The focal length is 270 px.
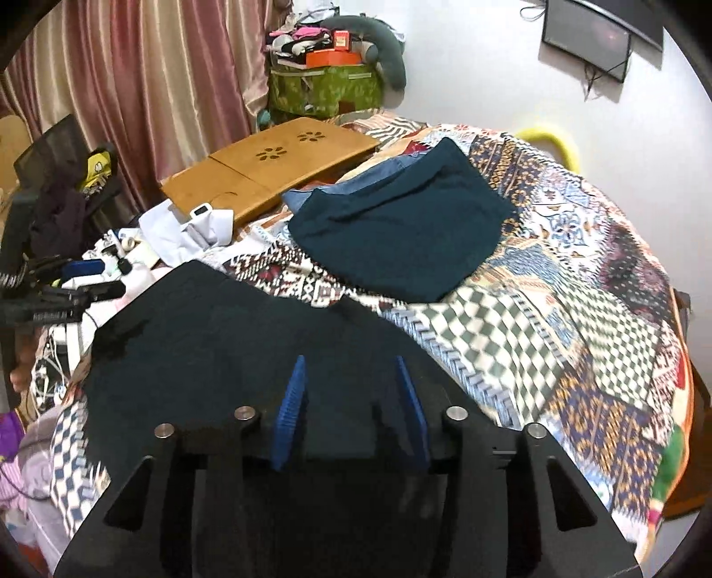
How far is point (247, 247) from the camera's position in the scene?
35.9 centimetres

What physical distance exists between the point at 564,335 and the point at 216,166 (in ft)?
2.48

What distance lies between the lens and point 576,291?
282mm

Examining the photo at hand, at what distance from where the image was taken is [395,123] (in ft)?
2.57

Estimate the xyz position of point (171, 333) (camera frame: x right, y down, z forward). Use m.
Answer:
(-0.170, 0.037, 0.225)

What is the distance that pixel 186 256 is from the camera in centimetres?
40.9

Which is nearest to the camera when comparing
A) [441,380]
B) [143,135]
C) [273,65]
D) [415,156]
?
[441,380]

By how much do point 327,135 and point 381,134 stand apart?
0.18 m

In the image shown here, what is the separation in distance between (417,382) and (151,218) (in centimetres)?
81.0

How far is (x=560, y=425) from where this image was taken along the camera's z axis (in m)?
0.19

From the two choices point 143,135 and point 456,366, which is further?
point 143,135

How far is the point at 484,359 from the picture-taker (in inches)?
8.46

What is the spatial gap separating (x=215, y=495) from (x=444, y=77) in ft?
5.21

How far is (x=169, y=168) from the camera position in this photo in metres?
1.11

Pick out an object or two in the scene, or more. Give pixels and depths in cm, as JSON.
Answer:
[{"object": "dark teal folded garment", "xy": [401, 240], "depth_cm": 35.6}, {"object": "bedspread", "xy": [556, 285], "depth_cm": 27.1}, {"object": "wooden lap tray", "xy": [272, 174], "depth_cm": 53.4}]

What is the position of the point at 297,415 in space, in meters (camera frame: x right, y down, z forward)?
(-0.017, 0.040, 0.085)

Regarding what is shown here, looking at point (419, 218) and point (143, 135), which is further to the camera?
point (143, 135)

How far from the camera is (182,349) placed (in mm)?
209
